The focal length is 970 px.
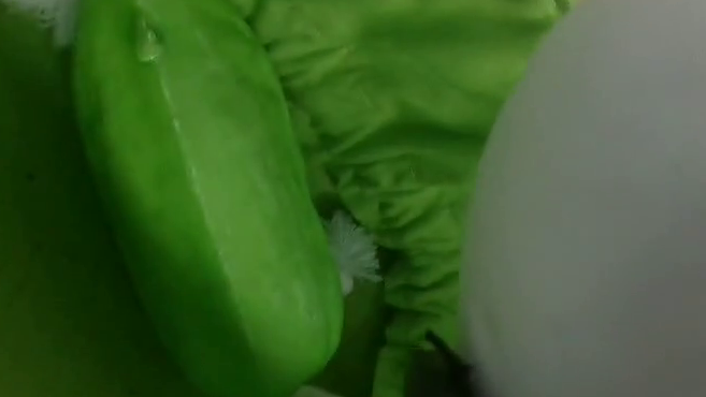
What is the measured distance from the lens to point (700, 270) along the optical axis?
3.79 inches

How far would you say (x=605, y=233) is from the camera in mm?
101

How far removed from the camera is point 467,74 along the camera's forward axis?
26.7 cm

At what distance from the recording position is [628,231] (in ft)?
0.327

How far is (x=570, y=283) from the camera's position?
0.102m

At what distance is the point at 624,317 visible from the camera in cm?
9.9

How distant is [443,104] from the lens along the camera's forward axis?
277 mm

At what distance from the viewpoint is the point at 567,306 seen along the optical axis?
0.334 feet
